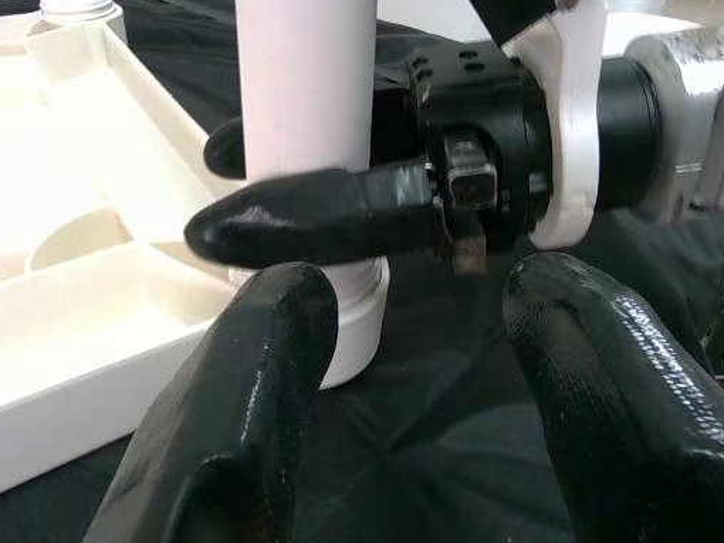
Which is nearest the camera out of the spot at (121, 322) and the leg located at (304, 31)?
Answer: the leg located at (304, 31)
